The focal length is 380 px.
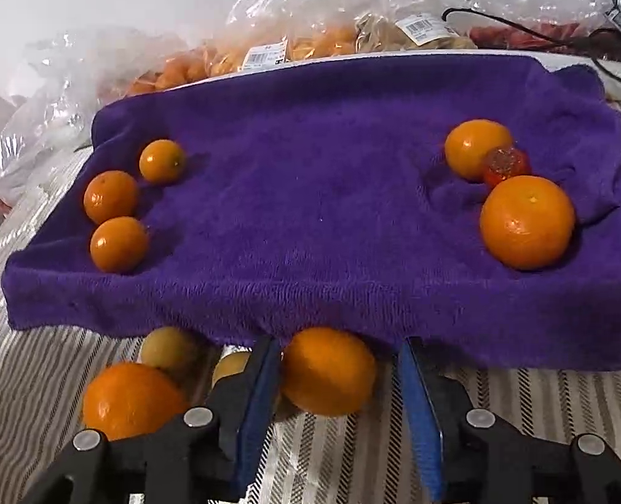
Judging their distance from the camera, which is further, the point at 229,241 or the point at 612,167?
the point at 229,241

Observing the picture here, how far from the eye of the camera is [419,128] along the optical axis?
0.731 feet

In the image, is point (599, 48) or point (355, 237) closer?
point (355, 237)

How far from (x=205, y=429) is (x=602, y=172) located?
0.537 feet

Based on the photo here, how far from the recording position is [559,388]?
0.110 m

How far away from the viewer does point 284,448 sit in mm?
125

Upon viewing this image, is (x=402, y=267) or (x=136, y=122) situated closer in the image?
(x=402, y=267)

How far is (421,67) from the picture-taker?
9.51 inches

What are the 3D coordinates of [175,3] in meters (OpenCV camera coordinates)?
(-0.181, -0.319, 0.391)

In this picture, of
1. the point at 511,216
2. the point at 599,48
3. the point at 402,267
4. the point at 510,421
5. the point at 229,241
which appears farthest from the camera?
the point at 599,48

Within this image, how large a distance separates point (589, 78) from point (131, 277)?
1.005ft

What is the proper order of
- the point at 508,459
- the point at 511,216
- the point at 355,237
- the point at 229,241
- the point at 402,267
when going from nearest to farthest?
the point at 508,459 < the point at 511,216 < the point at 402,267 < the point at 355,237 < the point at 229,241

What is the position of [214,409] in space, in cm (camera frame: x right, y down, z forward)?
(-2.3, 3.6, 8.1)

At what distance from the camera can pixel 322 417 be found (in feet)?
0.426

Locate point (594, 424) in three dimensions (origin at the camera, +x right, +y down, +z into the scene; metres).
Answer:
(0.099, 0.062, 0.096)

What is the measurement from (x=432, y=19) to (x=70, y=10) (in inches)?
20.06

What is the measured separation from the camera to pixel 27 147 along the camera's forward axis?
0.898 ft

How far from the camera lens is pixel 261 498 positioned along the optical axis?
0.113m

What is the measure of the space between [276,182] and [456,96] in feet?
0.458

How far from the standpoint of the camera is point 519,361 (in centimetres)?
11.3

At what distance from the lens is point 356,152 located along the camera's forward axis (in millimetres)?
224

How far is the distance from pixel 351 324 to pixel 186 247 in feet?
0.390

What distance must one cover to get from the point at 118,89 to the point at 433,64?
304 mm
